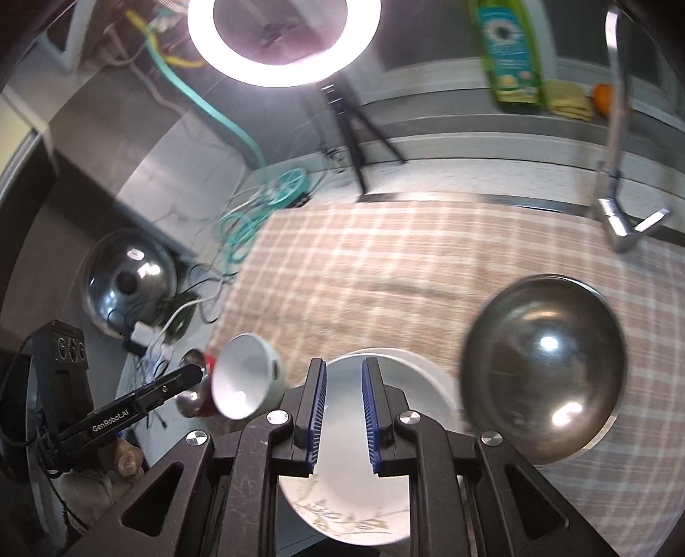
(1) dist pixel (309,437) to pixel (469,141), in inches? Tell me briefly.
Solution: About 18.7 inches.
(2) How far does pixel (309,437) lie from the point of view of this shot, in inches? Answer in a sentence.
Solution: It's roughly 2.7 inches from the lens.
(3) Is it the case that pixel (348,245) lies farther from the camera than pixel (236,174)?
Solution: No.
